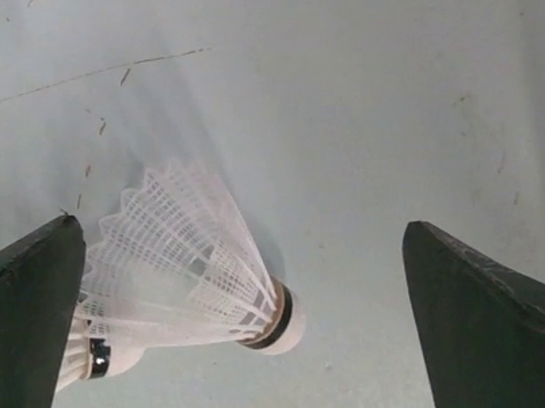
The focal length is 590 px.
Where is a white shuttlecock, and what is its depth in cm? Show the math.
Pixel: (178, 285)
Edge pixels: (191, 345), (202, 168)
Span in the image = sqrt((202 - 191)**2 + (345 - 168)**2) = 177 px
Actual span ~ 6.6 cm
Depth = focal length * actual span / span in the image = 590 * 6.6 / 177 = 22.0 cm
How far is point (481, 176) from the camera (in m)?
0.248
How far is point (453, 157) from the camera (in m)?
0.242
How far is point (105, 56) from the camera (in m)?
0.195
